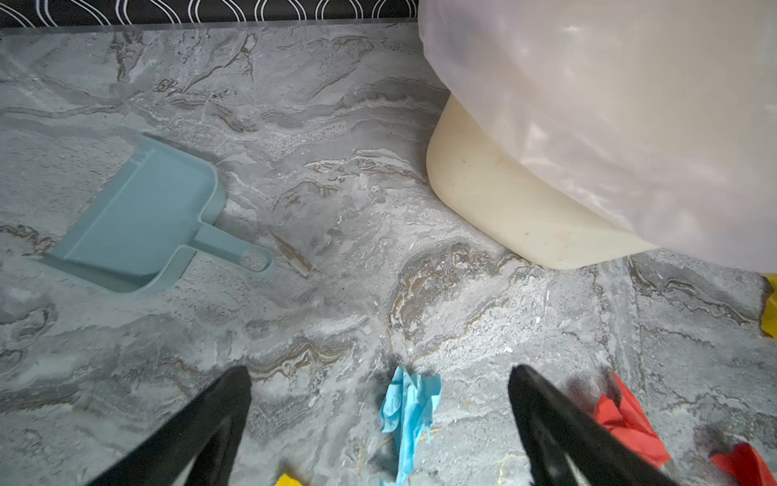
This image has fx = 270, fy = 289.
Input: After rotating the photo 90 degrees clockwise, is the light blue scrap located at <411, 402> higher or lower than the red paper scrap located at <624, 419>?
Output: higher
Input: In a horizontally flipped, selfie-style version of this photo, is the dustpan on the right or left?
Output: right
Input: Is nudging the dustpan to the left in the camera frame the way to close the gap between it and the gripper?
Output: no
Input: If a sideways scanning beam hits the light blue scrap located at <411, 402> after the red paper scrap located at <624, 419>, is it travelling toward the left or right?
Output: left
Input: Which of the red paper scrap located at <624, 419> or the dustpan would a wiper moving downward from the image's top border reach sooner?
Output: the dustpan
